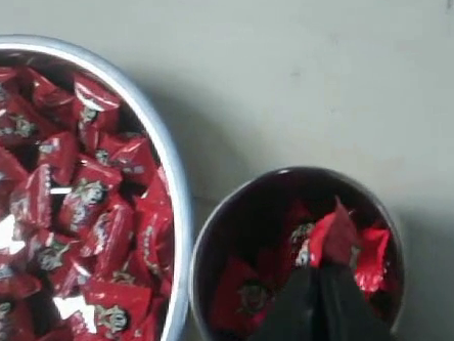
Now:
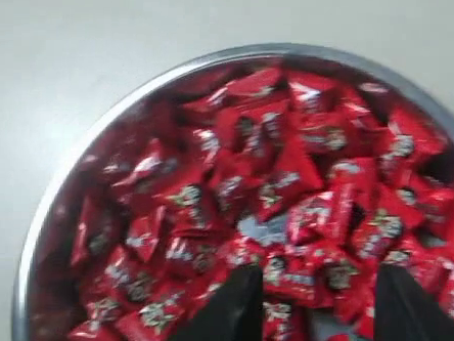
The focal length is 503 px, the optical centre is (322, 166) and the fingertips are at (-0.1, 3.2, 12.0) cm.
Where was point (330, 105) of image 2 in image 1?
[17, 93]
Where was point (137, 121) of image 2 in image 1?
out of view
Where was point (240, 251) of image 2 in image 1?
out of view
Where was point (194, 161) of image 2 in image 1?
out of view
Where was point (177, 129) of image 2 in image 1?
out of view
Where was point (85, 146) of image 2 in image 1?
out of view
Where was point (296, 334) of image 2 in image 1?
[19, 326]
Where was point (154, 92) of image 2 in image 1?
out of view
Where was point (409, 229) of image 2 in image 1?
[111, 189]
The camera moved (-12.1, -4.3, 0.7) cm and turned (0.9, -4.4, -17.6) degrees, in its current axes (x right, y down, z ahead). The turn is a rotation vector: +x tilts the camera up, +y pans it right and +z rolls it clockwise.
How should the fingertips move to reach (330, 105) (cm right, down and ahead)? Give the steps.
Match in image 1: (17, 93)
Lens distortion: small
With the camera's turn undone = (17, 93) rotated by (-0.9, 4.4, 17.6) degrees = (101, 24)
Shift in x = 101 - 330 = -229 px
Pixels from centre = 101 - 322 = -221 px
Depth = (focal length × move right - pixels from centre × move ahead) / shift = (503 × (-12.1) - (-221) × 0.7) / (-229) = (-6086.3 - (-154.7)) / (-229) = -5931.6 / (-229) = 25.9 cm
Right of the camera = (x - centre x) × depth / focal length = (330 - 322) × 25.9 / 503 = 0.4 cm
Down from the camera = (y - centre y) × depth / focal length = (105 - 166) × 25.9 / 503 = -3.1 cm
Offset = (right, down, depth) - fingertips = (0.4, -3.1, 25.9) - (-0.1, 3.2, 12.0) = (0.5, -6.3, 13.9) cm
If I closed now, would that point be between the fingertips? no
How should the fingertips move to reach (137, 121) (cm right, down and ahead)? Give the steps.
Match in image 1: out of view, so can't triangulate
Depth ≈ 26.3 cm
Right of the camera = (x - centre x) × depth / focal length = (137 - 322) × 26.3 / 503 = -9.7 cm
Down from the camera = (y - centre y) × depth / focal length = (121 - 166) × 26.3 / 503 = -2.4 cm
Offset = (right, down, depth) - fingertips = (-9.7, -2.4, 26.3) - (-0.1, 3.2, 12.0) = (-9.6, -5.6, 14.3) cm
If I closed now, would that point be between the fingertips? no
